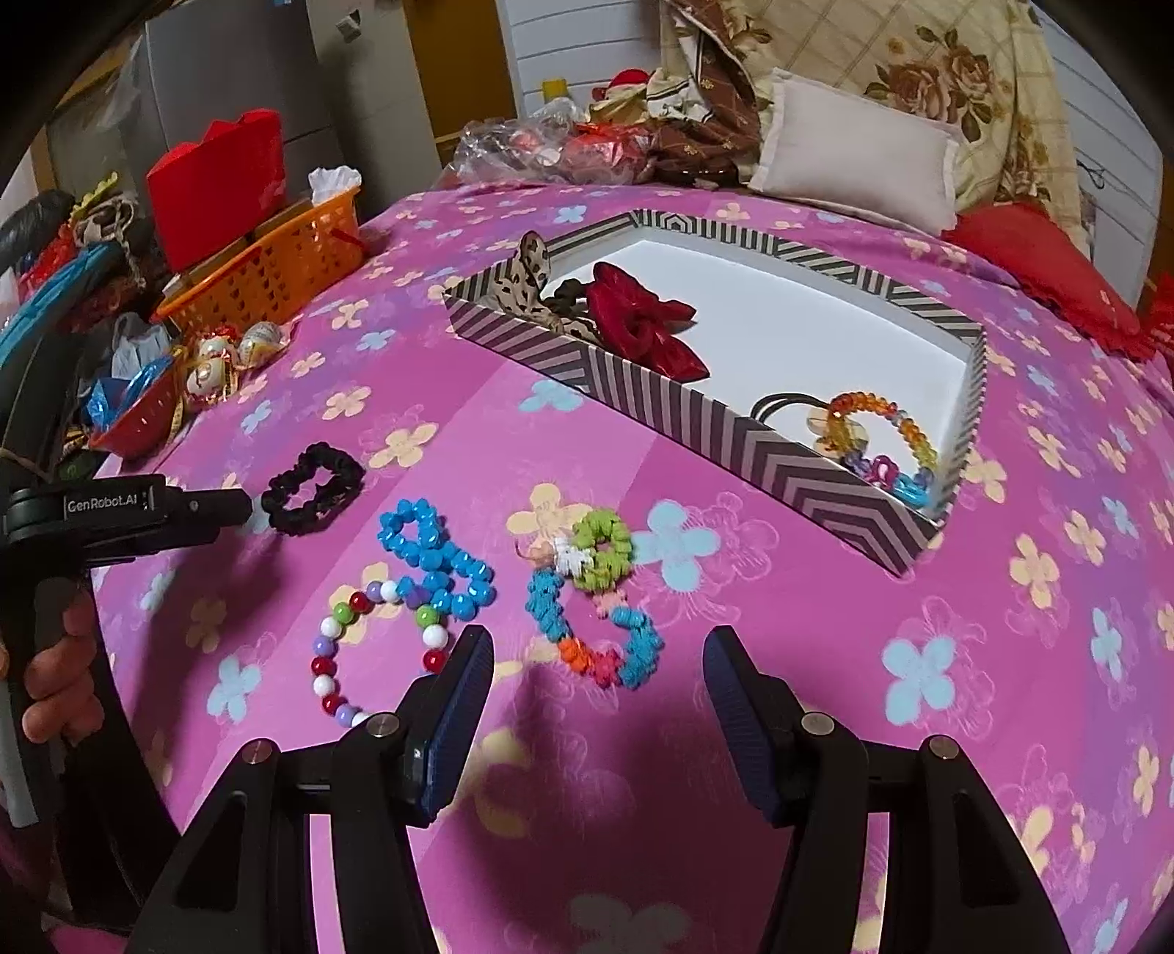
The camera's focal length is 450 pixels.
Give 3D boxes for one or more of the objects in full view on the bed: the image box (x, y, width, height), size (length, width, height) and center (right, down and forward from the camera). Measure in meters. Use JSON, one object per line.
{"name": "blue beaded bracelet", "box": [377, 498, 119, 127], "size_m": [0.072, 0.036, 0.015], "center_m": [-0.069, 0.032, 0.180]}

